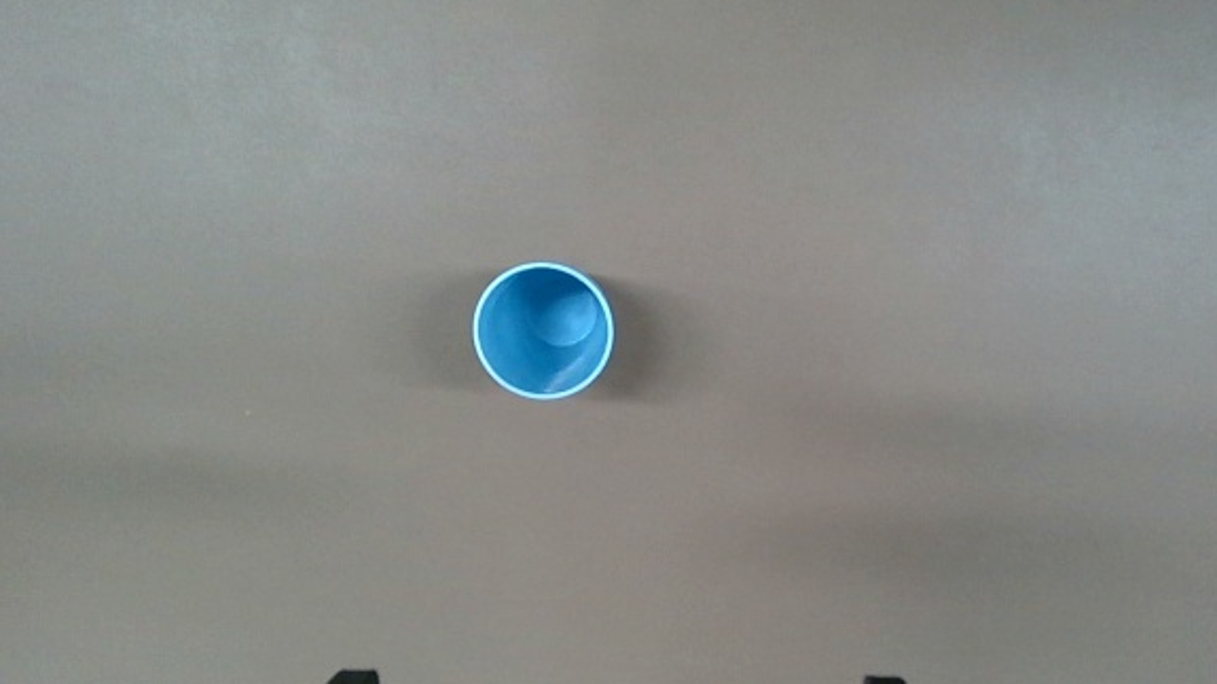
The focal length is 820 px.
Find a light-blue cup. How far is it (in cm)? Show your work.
Position in the image: (542, 316)
Opposite edges: (542, 263), (542, 399)
Apparent size = 399 - 263 = 136 px
Actual size ≈ 9.1 cm
Depth = focal length × actual size / apparent size = 820 × 9.1 / 136 = 54.9 cm
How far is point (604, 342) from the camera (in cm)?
52.3
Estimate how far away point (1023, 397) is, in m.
0.592
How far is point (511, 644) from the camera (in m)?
0.617
